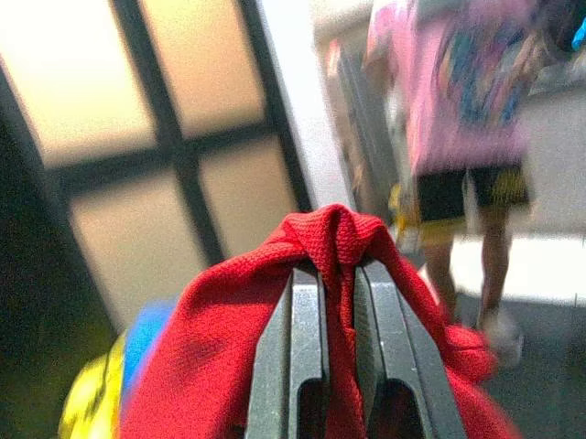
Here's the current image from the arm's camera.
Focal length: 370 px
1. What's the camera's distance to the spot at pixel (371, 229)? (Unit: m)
approximately 0.096 metres
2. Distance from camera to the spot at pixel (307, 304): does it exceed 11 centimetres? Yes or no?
no
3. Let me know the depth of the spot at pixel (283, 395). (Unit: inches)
approximately 2.6 inches
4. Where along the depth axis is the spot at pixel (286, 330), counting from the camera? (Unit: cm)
approximately 7.7 centimetres
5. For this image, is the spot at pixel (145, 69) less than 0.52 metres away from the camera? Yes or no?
no
